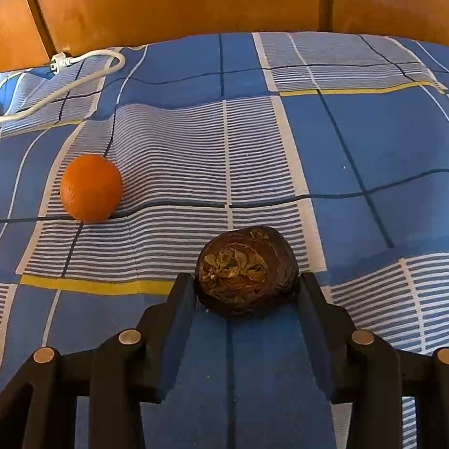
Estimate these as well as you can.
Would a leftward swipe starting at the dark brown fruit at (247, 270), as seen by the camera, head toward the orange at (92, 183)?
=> yes
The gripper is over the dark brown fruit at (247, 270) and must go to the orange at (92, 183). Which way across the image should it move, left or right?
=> left
